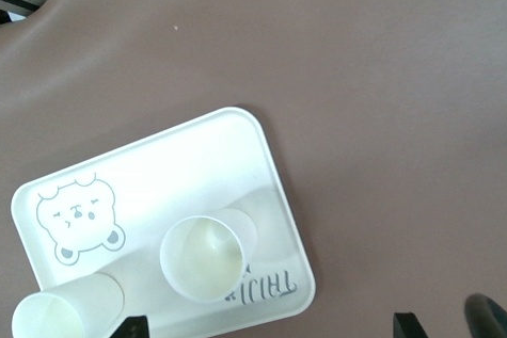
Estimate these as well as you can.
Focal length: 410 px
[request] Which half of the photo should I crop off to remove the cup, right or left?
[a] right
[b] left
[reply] [b]
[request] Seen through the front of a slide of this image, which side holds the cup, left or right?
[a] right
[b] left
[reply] [b]
